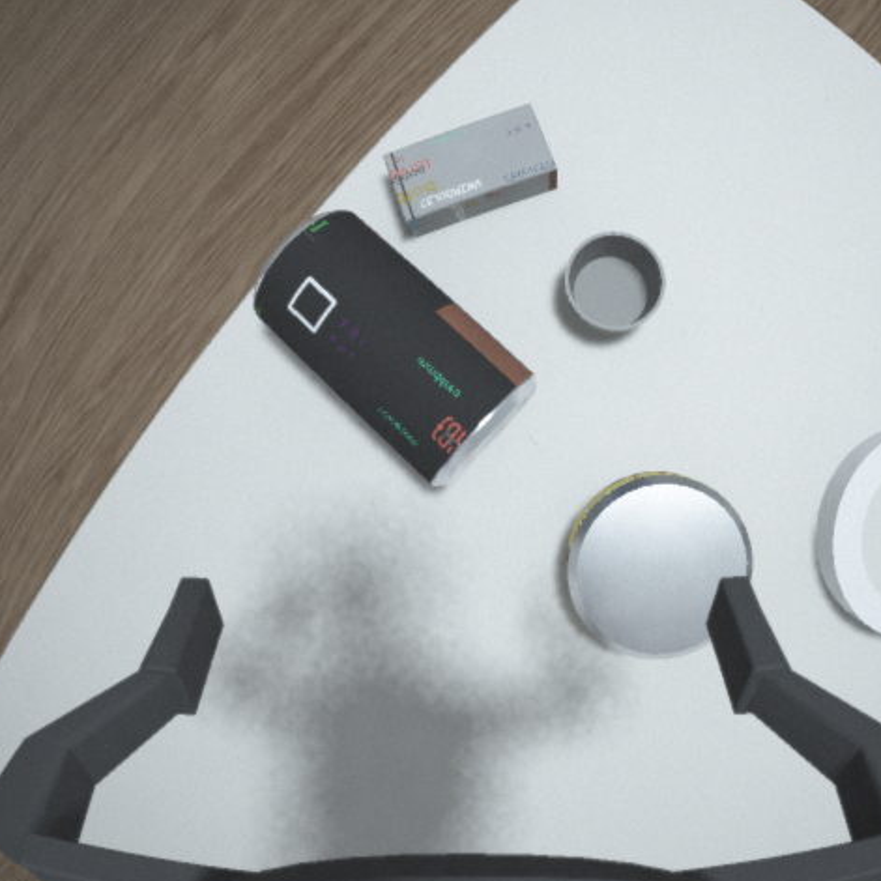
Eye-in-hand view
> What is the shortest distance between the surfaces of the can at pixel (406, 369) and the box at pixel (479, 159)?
approx. 0.5 inches
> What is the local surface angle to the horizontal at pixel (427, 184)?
approx. 0 deg
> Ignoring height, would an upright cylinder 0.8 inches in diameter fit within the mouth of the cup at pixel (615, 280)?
yes
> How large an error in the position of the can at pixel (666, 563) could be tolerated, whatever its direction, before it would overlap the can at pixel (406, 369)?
approx. 2.1 inches
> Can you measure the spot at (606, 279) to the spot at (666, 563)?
approx. 5.4 inches
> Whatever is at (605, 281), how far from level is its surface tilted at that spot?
approx. 0 deg
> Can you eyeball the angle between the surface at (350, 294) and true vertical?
approx. 80 deg
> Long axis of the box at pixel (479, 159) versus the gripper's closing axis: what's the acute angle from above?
approx. 19 deg
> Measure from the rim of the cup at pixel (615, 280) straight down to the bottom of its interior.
approx. 1.2 inches
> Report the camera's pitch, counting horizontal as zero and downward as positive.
approx. 81 deg
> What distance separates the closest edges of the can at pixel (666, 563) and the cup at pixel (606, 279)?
approx. 2.6 inches
